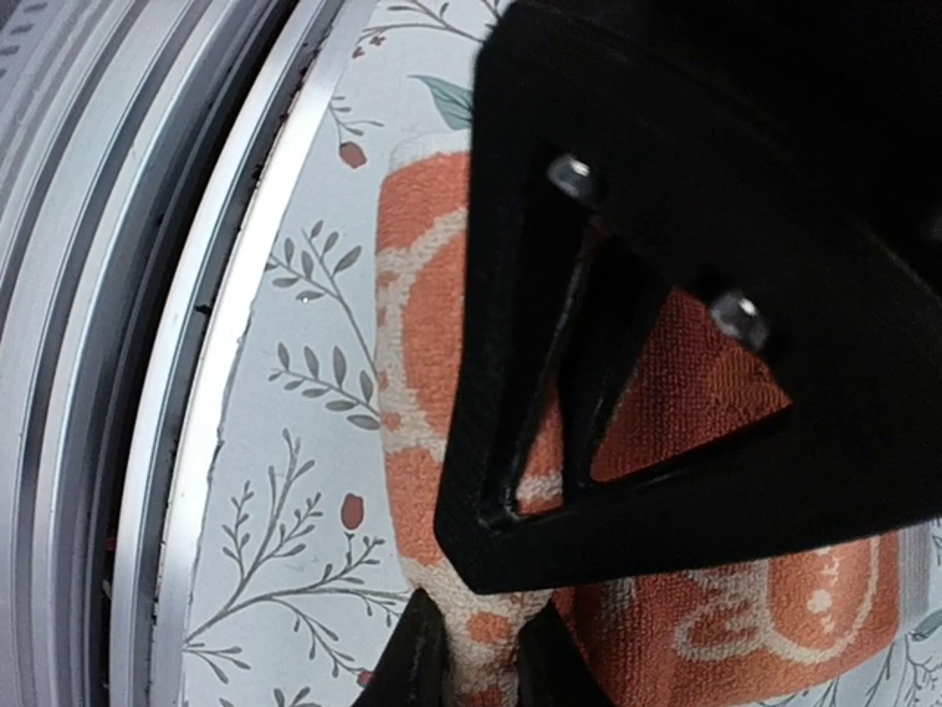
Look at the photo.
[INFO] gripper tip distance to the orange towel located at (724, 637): 0.06 m
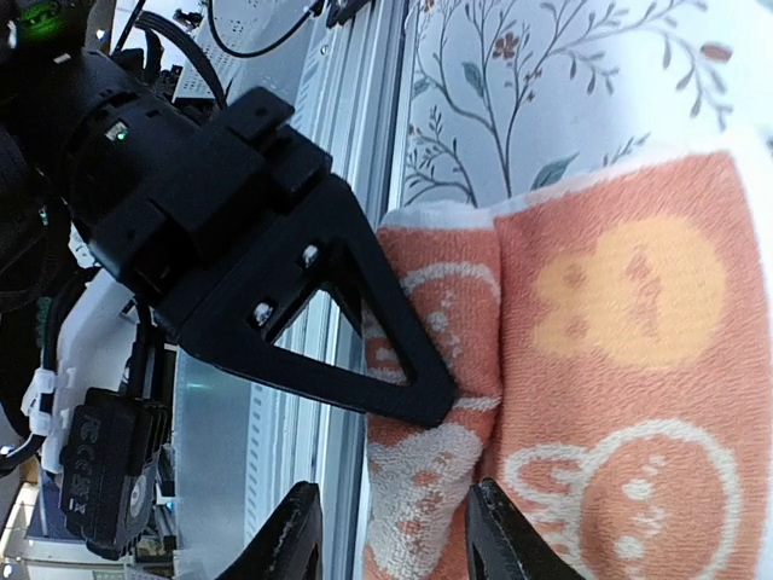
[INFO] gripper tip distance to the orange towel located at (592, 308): 0.07 m
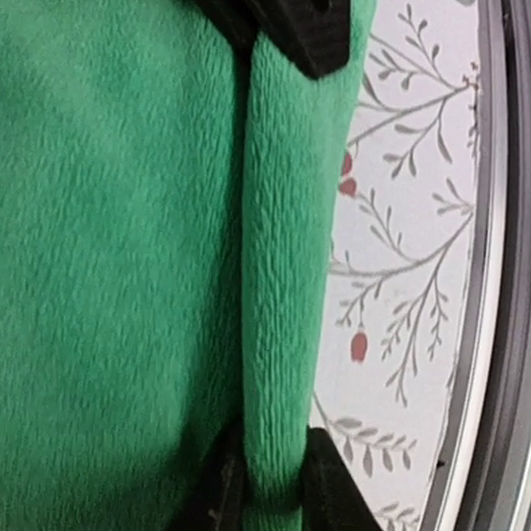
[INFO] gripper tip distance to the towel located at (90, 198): 0.07 m
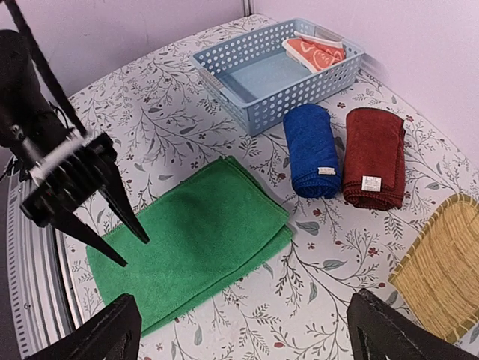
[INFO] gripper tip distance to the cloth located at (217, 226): 0.24 m
